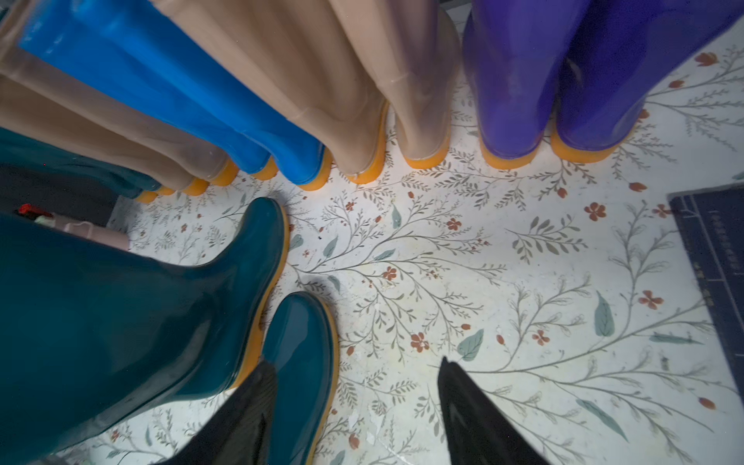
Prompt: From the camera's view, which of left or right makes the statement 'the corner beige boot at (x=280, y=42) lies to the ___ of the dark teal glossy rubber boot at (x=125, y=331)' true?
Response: Right

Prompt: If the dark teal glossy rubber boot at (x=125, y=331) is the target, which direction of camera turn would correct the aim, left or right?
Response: Left

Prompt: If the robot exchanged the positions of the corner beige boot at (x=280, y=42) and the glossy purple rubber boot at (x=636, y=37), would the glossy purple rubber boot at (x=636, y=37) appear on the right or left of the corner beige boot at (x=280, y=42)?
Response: Left

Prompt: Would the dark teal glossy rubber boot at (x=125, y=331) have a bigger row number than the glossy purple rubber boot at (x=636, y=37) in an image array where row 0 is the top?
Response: Yes

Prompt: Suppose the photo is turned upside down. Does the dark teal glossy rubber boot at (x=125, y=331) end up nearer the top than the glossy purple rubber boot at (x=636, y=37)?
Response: Yes

